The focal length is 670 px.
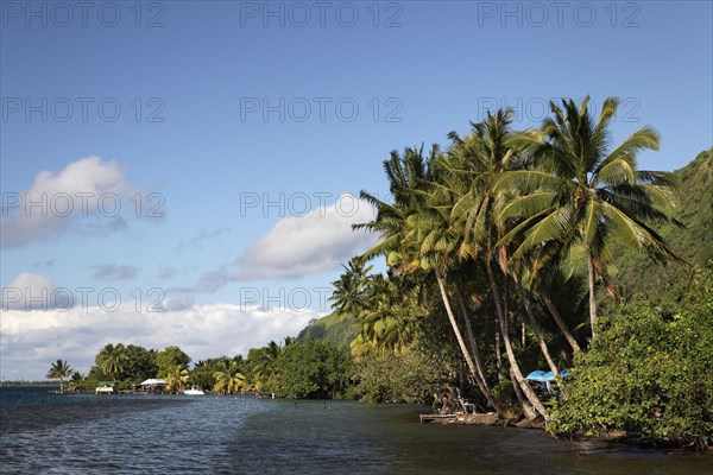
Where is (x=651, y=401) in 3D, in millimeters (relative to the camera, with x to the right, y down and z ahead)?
(11589, 6459, 26344)

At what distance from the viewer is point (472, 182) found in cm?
3872

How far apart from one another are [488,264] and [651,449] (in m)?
13.5

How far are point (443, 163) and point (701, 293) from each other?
54.4ft

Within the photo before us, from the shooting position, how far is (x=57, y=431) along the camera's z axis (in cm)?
5159

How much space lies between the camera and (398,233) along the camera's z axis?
47.0m

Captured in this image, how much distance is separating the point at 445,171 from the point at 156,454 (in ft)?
82.5

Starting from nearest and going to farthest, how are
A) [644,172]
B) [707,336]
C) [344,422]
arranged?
[707,336], [644,172], [344,422]

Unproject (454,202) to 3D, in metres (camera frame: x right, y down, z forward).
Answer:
(6.33, -2.27, 43.38)

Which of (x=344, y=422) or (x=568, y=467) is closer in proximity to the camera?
(x=568, y=467)

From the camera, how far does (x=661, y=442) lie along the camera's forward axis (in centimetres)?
2988

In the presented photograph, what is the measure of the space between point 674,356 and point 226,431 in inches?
1272

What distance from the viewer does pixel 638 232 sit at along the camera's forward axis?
28.9 metres

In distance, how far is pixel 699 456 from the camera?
1025 inches

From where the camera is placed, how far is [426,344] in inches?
2062

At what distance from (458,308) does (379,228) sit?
29.1 ft

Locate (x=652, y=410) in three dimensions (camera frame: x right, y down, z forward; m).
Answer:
(11.99, 6.99, 27.14)

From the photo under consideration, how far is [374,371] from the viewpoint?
7594cm

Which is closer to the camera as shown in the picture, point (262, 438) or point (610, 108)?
point (610, 108)

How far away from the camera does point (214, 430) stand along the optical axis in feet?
164

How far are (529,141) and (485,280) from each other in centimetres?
1796

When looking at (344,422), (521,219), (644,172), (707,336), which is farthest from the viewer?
(344,422)
